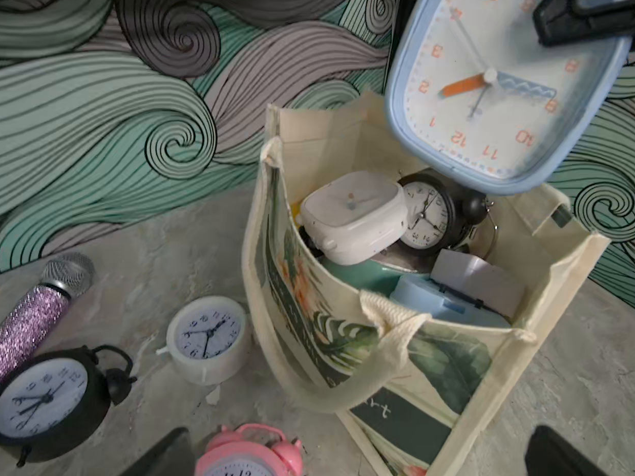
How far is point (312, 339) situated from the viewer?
0.238m

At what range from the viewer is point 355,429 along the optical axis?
0.367 metres

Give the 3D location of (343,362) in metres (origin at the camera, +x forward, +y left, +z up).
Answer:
(0.217, -0.018, -0.074)

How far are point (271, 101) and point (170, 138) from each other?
0.183 meters

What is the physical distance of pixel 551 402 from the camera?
390mm

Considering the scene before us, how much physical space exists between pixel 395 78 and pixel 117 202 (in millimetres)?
507

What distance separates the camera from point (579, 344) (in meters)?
0.444

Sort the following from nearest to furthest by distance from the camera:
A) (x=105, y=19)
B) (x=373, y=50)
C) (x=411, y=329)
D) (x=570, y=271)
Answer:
1. (x=411, y=329)
2. (x=570, y=271)
3. (x=105, y=19)
4. (x=373, y=50)

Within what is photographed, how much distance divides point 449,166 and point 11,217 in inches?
22.28

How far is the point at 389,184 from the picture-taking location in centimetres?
34.0

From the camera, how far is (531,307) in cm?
21.8

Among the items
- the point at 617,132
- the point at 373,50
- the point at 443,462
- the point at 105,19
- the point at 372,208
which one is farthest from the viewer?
the point at 373,50

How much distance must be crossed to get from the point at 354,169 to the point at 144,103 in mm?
329

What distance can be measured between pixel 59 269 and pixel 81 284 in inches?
1.07

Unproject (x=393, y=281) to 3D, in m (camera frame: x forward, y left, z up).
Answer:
(0.314, -0.072, -0.039)

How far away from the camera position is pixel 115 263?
519 millimetres

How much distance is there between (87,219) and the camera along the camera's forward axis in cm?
56.4

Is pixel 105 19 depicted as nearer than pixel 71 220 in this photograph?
Yes

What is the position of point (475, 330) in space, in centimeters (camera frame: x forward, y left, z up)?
(16.4, -8.0, -4.4)

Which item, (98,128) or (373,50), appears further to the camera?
(373,50)

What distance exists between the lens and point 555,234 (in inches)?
9.89

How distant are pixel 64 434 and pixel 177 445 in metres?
0.350

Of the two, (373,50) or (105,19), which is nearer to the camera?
(105,19)
